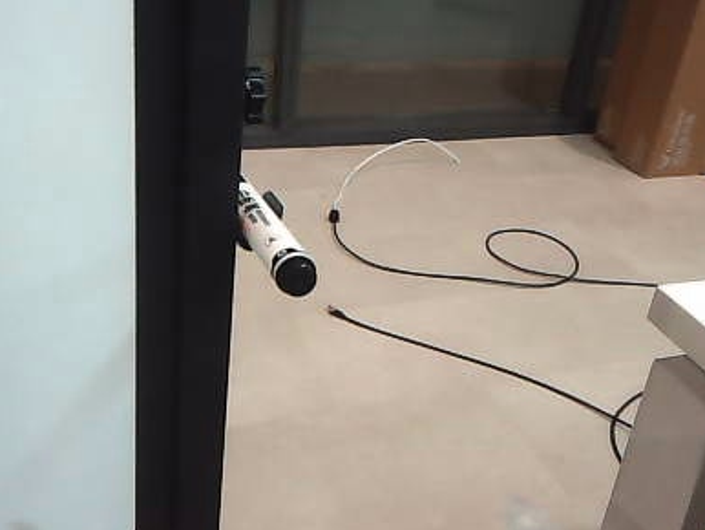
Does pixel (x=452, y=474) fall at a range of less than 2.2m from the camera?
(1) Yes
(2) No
(1) Yes
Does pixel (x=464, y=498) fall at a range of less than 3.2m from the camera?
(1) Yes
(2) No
(1) Yes
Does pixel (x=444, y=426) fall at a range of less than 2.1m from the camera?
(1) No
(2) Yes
(2) Yes
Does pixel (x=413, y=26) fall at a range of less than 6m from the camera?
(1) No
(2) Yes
(2) Yes
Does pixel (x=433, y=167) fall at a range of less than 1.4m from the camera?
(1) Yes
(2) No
(2) No
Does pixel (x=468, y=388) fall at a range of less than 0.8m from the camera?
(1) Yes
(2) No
(2) No
